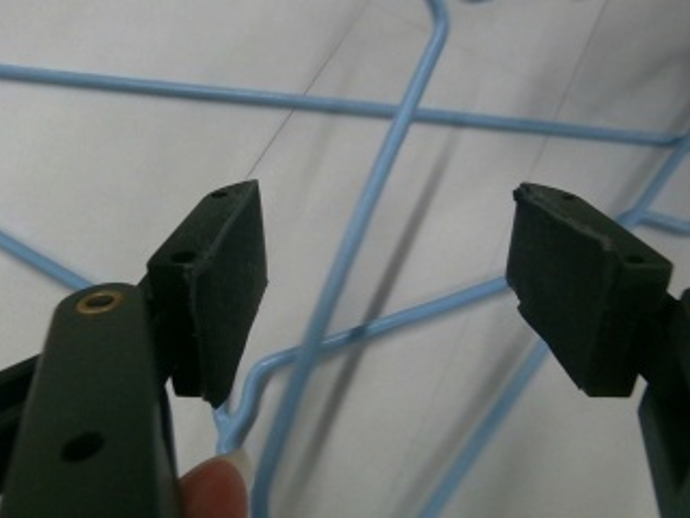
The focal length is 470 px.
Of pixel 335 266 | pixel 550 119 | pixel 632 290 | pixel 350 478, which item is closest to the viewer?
pixel 632 290

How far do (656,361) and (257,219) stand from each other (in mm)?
84

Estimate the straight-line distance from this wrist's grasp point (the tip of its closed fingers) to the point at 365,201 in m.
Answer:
0.065

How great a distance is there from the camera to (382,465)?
14.2 centimetres

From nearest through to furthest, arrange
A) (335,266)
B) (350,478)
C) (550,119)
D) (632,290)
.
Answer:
(632,290) → (350,478) → (335,266) → (550,119)

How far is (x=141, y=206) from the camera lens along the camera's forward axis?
164mm

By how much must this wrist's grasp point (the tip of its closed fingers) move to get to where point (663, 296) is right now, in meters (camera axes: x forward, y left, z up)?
(-0.032, -0.045, -0.011)

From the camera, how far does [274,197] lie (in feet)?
0.553

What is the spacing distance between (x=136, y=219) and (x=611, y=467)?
176mm

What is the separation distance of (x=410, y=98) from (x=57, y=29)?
0.143 meters

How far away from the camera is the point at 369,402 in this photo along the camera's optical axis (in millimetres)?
147

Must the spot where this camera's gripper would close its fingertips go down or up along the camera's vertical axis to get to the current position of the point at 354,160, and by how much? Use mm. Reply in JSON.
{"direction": "up", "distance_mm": 32}

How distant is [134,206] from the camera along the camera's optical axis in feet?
0.539

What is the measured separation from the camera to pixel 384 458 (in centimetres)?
14.2

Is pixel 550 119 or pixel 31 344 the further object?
pixel 550 119

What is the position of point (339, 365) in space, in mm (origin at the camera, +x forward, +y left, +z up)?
(150, 2, -34)

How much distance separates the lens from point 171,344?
8.0 cm

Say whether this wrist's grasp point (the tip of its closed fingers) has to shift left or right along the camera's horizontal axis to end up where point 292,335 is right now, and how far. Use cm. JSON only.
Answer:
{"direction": "left", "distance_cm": 2.4}

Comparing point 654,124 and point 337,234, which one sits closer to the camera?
point 337,234

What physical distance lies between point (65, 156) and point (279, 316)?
0.097 metres

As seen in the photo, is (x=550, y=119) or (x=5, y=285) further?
(x=550, y=119)

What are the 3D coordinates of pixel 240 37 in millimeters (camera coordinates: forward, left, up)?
(191, 42, 90)

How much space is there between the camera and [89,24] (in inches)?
7.42

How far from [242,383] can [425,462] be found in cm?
6.2

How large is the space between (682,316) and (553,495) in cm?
9.6

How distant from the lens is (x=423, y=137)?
18.0 centimetres

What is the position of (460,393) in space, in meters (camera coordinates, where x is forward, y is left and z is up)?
(0.150, -0.037, -0.043)
